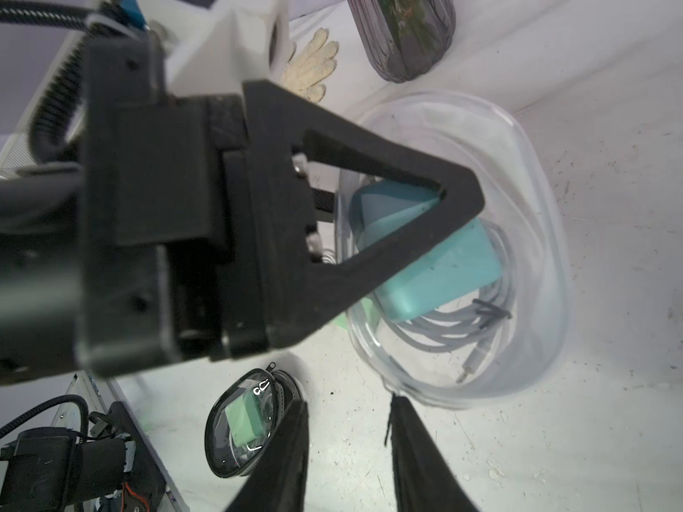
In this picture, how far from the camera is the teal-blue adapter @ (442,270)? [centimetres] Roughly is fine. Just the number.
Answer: 10
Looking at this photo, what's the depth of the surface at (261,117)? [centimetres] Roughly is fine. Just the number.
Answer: 7
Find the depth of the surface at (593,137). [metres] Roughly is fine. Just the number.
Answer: 0.22
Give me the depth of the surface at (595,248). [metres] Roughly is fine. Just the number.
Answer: 0.20
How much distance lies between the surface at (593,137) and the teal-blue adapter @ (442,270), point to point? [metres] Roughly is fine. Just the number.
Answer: 0.23
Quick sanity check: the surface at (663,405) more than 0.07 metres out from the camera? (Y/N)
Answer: Y
